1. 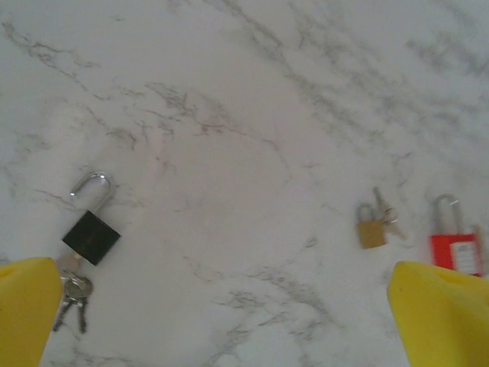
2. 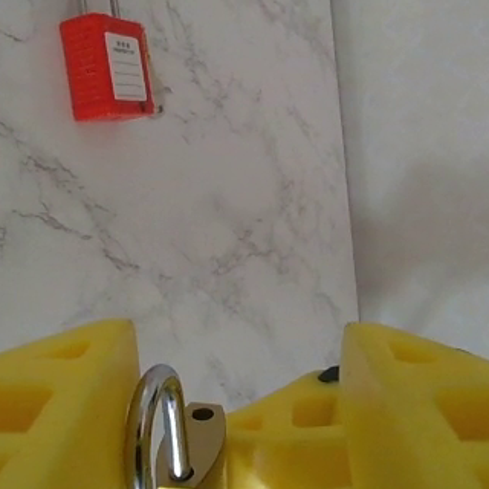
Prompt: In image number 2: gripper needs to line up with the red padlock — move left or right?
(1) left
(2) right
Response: (1) left

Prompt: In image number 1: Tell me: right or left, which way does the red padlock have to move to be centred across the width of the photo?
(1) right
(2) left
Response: (2) left

